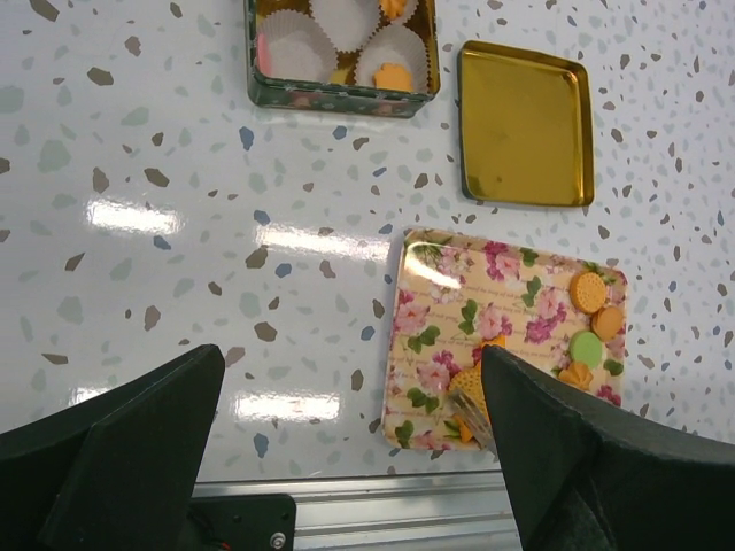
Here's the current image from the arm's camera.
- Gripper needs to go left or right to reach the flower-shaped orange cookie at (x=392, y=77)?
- right
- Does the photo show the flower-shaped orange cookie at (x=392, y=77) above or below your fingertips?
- above
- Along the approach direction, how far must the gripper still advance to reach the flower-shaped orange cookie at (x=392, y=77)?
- ~35 cm
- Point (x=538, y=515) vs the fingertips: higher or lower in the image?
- lower
